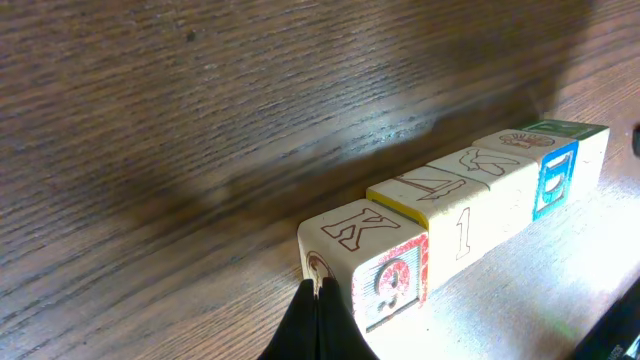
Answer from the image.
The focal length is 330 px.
is the spot at (348,180) further away than 10 inches from cam
True or false?
false

If you measured from the camera, would the spot at (39,83) or the spot at (447,219) be closer?
the spot at (39,83)

which of the spot at (582,254) and the spot at (232,318) does the camera see from farther away
the spot at (582,254)

